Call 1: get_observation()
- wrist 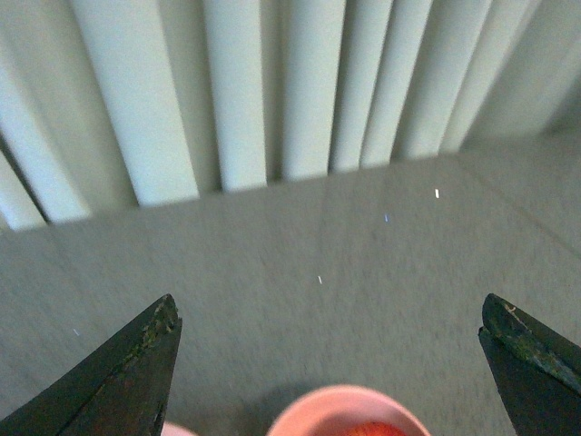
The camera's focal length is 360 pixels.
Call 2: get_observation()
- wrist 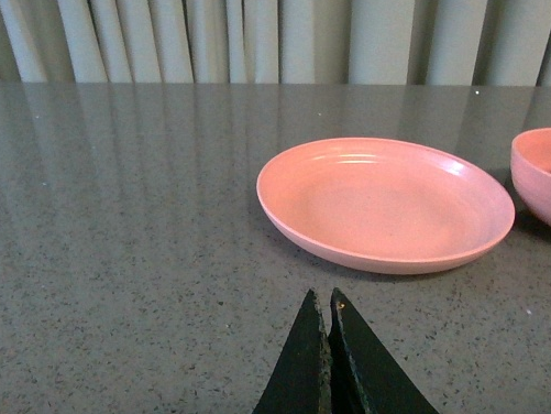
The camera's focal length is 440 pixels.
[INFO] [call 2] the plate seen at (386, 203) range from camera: 36 cm
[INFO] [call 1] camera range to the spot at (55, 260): 45 cm
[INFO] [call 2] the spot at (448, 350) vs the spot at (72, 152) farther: the spot at (72, 152)
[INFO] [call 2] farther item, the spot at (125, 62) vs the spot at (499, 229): the spot at (125, 62)
